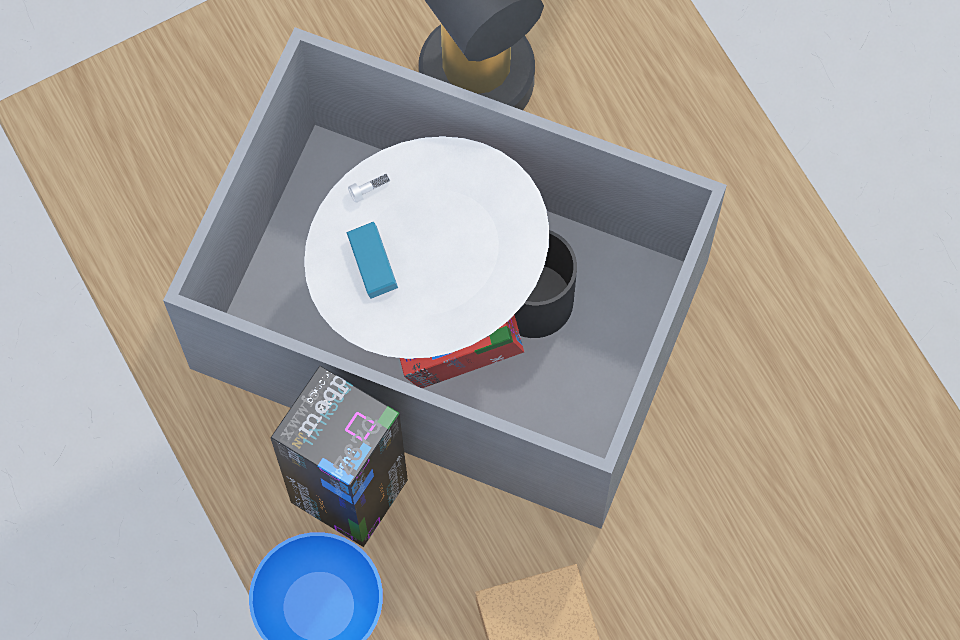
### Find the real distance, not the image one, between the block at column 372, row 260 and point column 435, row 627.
Approx. 1.0ft

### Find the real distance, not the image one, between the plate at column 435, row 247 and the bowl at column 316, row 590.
Approx. 1.0ft

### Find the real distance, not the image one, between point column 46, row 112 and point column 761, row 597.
Approx. 2.5ft

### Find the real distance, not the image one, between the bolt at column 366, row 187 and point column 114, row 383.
Approx. 3.5ft

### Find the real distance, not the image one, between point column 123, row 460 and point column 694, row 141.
Approx. 3.5ft

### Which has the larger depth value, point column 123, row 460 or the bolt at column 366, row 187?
Point column 123, row 460

